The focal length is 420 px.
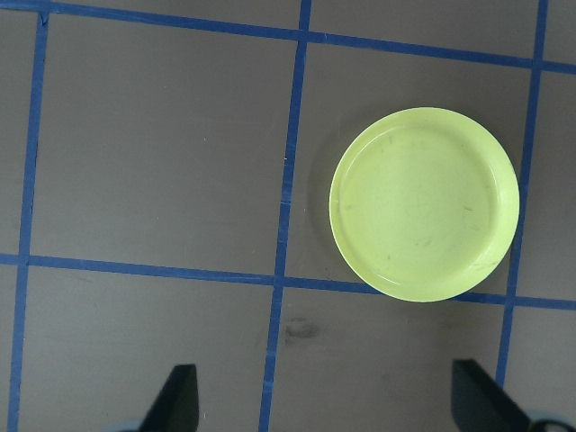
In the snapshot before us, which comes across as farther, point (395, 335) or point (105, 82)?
point (395, 335)

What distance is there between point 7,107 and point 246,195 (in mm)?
234

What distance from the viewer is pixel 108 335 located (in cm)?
40.1

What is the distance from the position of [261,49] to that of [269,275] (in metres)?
0.217

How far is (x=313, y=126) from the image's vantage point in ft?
1.313

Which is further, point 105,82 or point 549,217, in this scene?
point 549,217

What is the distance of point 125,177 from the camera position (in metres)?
0.393

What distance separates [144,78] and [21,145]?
0.427 ft

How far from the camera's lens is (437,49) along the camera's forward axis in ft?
1.321

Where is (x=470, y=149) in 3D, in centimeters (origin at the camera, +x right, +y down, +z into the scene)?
(17.3, -6.4, 40.3)

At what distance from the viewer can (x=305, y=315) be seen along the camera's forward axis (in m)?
0.411

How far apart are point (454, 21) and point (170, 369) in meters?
0.437

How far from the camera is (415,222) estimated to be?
408 millimetres

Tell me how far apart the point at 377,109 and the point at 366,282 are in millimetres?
167

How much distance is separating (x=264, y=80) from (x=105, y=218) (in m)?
0.199

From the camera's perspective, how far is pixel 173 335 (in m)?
0.405

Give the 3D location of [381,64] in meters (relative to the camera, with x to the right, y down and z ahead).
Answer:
(0.086, -0.146, 0.400)

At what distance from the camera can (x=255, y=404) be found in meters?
0.414

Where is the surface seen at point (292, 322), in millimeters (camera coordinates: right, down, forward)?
(0, 106, 411)

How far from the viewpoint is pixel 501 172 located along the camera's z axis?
0.401 metres
